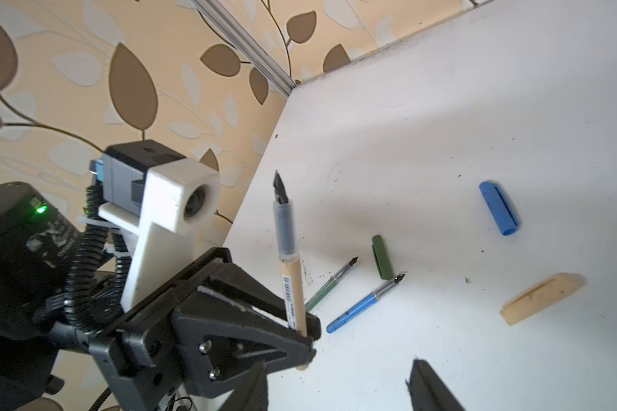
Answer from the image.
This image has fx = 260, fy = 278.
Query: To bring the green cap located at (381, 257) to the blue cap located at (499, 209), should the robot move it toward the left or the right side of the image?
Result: right
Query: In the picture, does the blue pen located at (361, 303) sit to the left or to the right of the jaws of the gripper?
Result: right
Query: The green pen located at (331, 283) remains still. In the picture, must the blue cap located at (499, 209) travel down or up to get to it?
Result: down
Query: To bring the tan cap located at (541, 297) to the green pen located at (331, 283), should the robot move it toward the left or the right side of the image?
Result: left
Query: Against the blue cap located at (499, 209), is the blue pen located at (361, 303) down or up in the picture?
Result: down
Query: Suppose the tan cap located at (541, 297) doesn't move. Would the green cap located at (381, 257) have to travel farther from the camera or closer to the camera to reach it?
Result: closer
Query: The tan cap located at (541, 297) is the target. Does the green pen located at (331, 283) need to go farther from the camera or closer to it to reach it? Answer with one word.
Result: closer
